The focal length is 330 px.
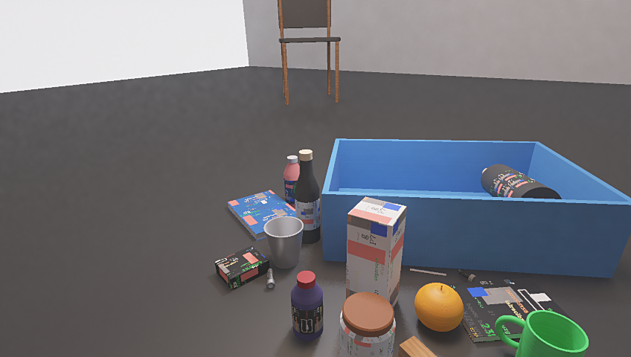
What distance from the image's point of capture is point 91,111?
2.437 meters

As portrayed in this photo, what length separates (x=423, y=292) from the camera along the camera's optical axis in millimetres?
566

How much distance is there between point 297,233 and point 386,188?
480mm

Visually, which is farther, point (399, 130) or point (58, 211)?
point (399, 130)

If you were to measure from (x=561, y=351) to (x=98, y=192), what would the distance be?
50.55 inches

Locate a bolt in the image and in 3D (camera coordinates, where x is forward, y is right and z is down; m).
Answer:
(270, 280), at (0.673, -0.092, 0.207)

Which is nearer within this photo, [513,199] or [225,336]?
[225,336]

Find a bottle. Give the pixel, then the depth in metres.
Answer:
(308, 199), 0.769 metres

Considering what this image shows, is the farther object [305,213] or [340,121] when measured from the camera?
[340,121]

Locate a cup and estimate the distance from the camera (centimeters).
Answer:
[284,245], 69.8 centimeters

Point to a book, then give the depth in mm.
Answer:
(498,303), 606 mm

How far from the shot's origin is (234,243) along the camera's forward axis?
0.827 metres

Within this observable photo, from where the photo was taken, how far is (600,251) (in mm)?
661

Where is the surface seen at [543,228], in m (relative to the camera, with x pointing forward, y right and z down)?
(0.657, 0.454, 0.100)

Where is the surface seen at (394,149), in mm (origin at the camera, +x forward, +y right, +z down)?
(1029, 247, -89)

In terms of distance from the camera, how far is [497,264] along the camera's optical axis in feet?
2.306

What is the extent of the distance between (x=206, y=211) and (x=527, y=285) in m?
0.822

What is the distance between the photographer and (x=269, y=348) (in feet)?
1.793

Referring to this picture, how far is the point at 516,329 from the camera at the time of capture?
0.552m

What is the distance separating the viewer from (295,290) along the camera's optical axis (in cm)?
54.0

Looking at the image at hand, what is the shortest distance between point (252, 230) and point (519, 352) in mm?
597
